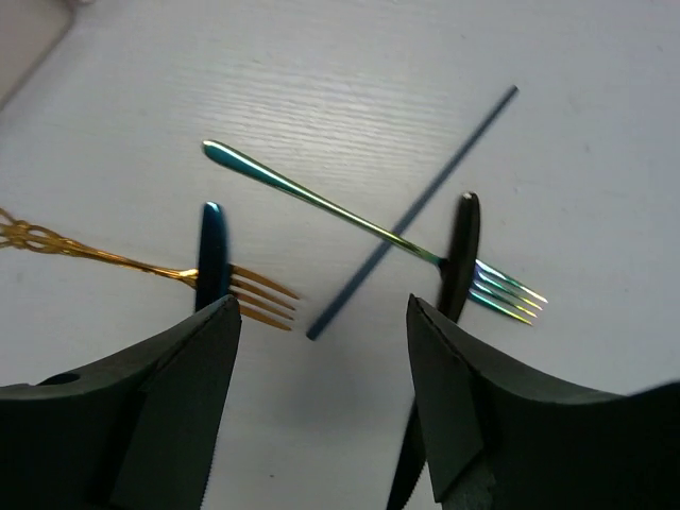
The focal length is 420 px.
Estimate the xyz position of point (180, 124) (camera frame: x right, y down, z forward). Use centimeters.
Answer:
(-9.1, -7.8, 23.5)

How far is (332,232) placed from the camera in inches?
9.64

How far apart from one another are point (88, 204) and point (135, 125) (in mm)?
53

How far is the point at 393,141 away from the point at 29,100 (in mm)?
207

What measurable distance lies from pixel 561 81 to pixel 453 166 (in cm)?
8.0

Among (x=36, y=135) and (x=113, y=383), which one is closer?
(x=113, y=383)

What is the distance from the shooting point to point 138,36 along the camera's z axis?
9.00 inches

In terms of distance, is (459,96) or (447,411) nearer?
(447,411)

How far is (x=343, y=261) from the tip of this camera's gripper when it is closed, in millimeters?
99

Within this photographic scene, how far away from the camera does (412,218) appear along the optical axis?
0.245m

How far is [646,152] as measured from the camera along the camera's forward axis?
9.67 inches

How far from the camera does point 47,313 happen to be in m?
0.246

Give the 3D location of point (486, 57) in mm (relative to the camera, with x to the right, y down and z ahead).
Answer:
(83, -116, 236)

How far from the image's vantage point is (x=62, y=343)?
0.814 feet

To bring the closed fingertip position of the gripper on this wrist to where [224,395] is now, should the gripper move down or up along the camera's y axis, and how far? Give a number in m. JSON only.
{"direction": "down", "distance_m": 0.025}

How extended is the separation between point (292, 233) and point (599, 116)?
0.193 m

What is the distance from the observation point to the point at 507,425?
6.1 centimetres

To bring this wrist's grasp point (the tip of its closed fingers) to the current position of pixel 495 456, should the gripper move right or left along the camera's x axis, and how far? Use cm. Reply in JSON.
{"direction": "right", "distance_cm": 3.1}

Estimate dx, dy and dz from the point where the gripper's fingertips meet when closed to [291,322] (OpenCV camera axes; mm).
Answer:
(-23, 20, 101)

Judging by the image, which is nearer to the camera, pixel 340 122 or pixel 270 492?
pixel 340 122

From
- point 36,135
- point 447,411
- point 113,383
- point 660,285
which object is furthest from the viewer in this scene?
point 660,285

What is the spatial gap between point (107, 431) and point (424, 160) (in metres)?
0.214

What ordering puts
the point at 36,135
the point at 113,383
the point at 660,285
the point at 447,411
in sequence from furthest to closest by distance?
the point at 660,285, the point at 36,135, the point at 447,411, the point at 113,383

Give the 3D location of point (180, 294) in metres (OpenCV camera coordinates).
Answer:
(-0.095, 0.020, 0.247)

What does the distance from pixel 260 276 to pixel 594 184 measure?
207 millimetres

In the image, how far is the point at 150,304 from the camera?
0.810 feet

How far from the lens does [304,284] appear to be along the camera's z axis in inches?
9.76
